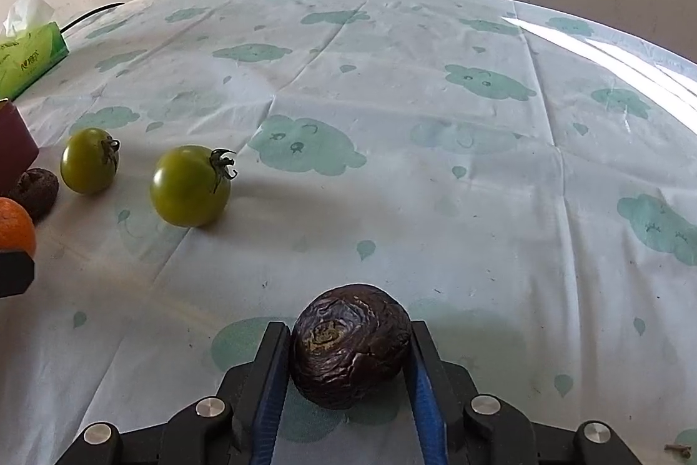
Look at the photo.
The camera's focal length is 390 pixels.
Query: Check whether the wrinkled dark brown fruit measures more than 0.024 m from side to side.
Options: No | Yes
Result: Yes
